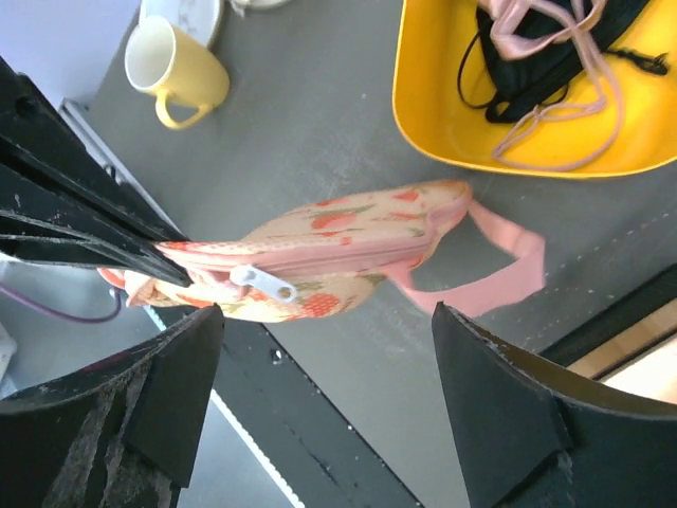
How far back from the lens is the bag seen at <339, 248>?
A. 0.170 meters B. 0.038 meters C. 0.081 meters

A

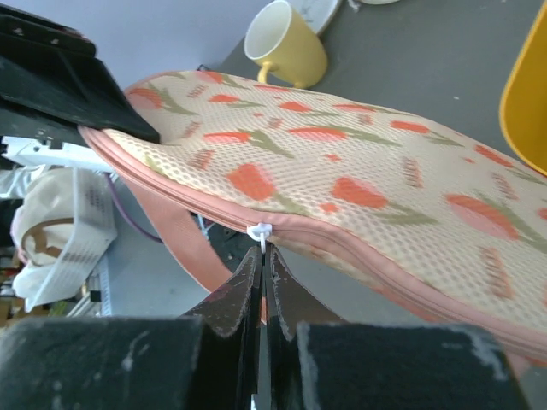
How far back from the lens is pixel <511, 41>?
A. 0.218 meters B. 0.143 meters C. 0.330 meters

C

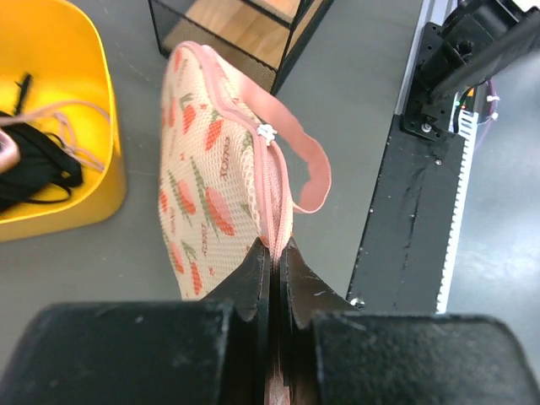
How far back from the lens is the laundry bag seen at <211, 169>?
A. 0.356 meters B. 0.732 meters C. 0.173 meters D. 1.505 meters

C

